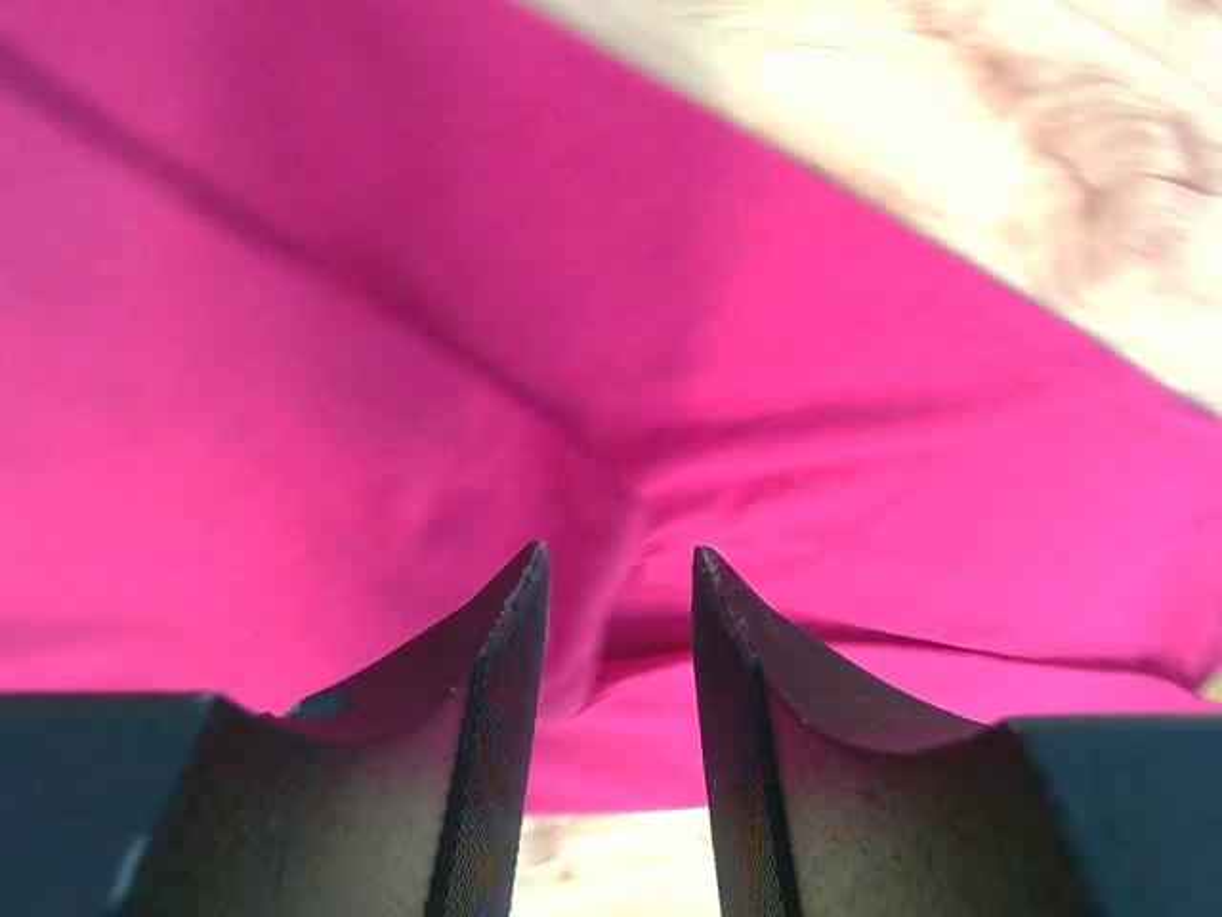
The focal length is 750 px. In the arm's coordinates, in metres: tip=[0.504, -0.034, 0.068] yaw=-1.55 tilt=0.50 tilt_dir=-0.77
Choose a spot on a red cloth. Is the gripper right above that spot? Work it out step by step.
Red cloth: at (388, 295)
Spot straight below the gripper: (550, 453)
Error right in the image ≈ -0.034 m
Error up in the image ≈ 0.046 m
Image right, in the arm's axes = (cos(yaw), sin(yaw)) = (cos(-1.55), sin(-1.55)) = (0.021, -1.000)
Image up, in the arm's axes = (-sin(yaw), cos(yaw)) = (1.000, 0.021)
Move = error right × image right + error up × image up = -0.034 × (0.021, -1.000) + 0.046 × (1.000, 0.021) = (0.045, 0.035) m
New position = tip + move = (0.504, -0.034) + (0.045, 0.035) = (0.549, 0.001) m
Distance to move = √(0.045² + 0.035²) = 0.057 m
Lined up (within 0.02 m)? 0.057 ≥ 0.02, so no
